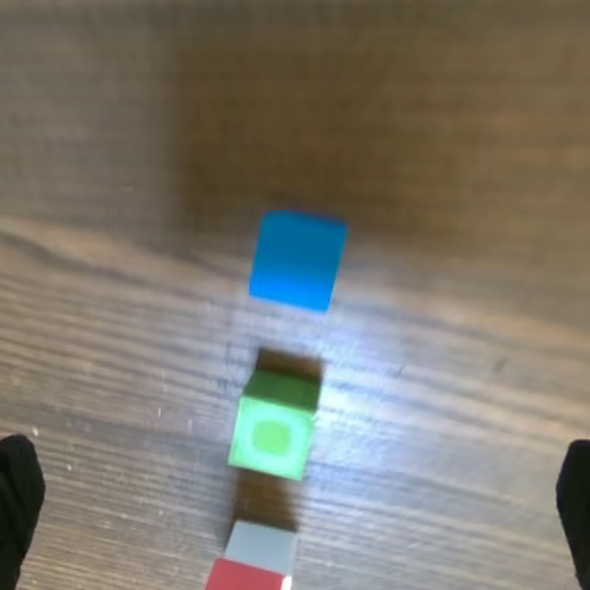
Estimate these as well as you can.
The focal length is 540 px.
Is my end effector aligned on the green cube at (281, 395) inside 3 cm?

No

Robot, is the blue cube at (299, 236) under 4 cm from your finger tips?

No

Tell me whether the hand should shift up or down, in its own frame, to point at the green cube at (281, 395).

Down

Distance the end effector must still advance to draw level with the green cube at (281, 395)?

2.9 in

